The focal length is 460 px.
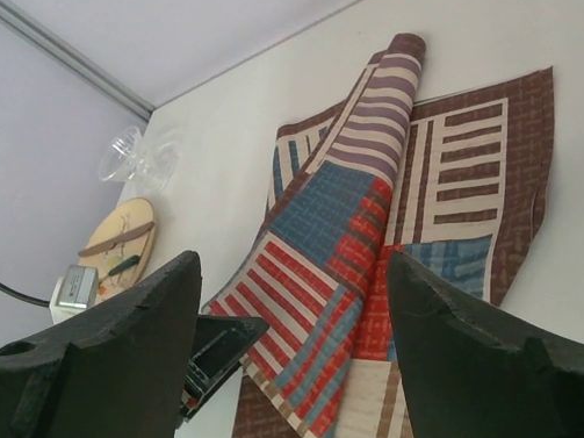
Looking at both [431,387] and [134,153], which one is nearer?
[431,387]

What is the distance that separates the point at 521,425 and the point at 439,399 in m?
0.036

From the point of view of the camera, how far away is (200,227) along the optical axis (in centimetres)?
63.5

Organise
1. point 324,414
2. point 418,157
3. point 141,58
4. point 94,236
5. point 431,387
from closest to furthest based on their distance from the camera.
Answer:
point 431,387 < point 324,414 < point 418,157 < point 94,236 < point 141,58

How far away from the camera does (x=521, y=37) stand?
43.2 cm

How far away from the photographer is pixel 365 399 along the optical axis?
1.198ft

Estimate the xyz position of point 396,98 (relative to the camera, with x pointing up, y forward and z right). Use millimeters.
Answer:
(129, 478, 112)

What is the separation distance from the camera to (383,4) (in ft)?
1.984

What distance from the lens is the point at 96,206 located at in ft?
2.895

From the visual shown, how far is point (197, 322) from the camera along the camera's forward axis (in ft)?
1.199

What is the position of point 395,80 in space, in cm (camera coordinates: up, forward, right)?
(15.2, 49.1, 11.3)

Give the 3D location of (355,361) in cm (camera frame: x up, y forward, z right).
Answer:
(-12.1, 38.6, 5.4)

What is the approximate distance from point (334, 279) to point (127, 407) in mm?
343

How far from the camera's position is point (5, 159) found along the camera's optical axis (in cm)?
76.8

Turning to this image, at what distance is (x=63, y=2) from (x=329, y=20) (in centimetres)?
46.7

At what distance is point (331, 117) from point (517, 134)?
0.234 m

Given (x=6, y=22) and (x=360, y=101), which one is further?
(x=6, y=22)

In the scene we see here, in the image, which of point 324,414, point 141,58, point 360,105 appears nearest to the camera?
point 324,414

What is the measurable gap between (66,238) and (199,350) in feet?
1.930

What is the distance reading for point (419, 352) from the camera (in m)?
0.111

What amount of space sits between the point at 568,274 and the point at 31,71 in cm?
90.0

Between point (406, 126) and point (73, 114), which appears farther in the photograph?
point (73, 114)

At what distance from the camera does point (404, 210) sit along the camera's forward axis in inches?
16.84
